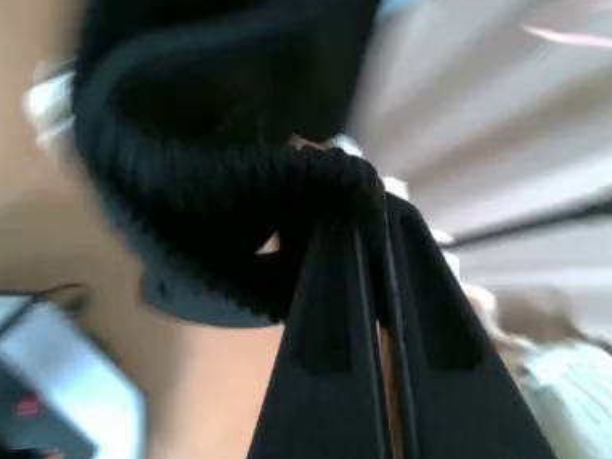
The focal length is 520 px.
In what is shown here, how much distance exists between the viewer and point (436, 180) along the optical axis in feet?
3.818

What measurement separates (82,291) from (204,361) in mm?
305

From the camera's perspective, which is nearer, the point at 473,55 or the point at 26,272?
the point at 473,55

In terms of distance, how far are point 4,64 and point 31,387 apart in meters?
0.713

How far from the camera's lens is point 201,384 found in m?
1.180

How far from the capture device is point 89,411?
34.79 inches

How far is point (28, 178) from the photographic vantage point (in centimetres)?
113.6

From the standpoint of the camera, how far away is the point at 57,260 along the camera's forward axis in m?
1.128

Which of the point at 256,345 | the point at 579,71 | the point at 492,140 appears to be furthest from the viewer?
the point at 256,345

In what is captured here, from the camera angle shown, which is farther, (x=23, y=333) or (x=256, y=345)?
(x=256, y=345)

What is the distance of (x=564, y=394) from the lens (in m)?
1.345

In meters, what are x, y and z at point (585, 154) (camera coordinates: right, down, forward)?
(0.430, -0.115, 0.782)

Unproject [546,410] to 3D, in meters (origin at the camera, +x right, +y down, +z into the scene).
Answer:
(0.652, 0.488, 1.374)

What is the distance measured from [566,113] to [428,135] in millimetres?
338

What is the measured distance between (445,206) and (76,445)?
845mm

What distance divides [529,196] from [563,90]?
0.222m

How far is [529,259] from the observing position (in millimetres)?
1108

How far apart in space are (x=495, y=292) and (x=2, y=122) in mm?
1232

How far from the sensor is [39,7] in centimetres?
120.2

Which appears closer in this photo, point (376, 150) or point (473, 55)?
point (473, 55)

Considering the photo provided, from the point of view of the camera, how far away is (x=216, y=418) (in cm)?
117.9

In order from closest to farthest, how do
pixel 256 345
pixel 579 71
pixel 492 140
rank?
pixel 579 71 < pixel 492 140 < pixel 256 345

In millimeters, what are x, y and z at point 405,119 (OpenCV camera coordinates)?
(214, -235, 1111)
